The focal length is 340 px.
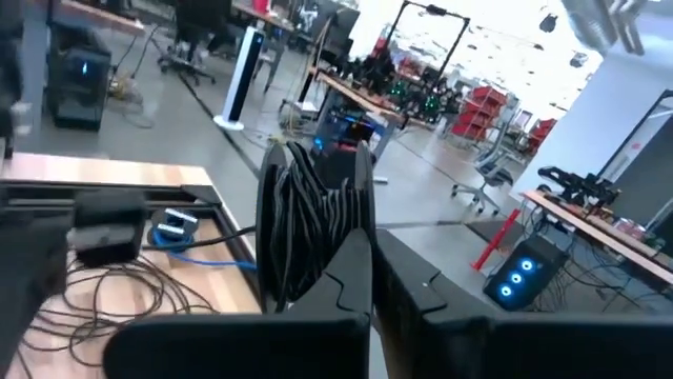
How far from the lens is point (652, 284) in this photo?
2.293m

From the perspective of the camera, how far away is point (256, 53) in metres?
3.107

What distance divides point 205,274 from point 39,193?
0.259 metres

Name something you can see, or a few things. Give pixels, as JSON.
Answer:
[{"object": "cords", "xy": [306, 225]}]

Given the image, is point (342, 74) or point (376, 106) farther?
point (342, 74)

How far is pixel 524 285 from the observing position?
7.510ft

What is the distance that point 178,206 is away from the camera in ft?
1.874

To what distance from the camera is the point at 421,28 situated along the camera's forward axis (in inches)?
145.65

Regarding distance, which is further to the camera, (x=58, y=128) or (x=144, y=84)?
(x=144, y=84)

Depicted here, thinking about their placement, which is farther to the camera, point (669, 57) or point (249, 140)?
point (669, 57)

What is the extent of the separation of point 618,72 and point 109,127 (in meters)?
5.325

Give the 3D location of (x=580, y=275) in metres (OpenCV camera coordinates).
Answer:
(1.974, 0.714, 2.693)

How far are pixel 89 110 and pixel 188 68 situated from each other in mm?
1924

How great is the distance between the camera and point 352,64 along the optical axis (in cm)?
361.4

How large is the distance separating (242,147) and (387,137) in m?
1.373

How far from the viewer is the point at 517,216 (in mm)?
2739

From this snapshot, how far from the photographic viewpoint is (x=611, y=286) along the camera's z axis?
8.237ft

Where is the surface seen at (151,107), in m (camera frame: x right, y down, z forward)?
(-1.591, -0.679, 2.913)
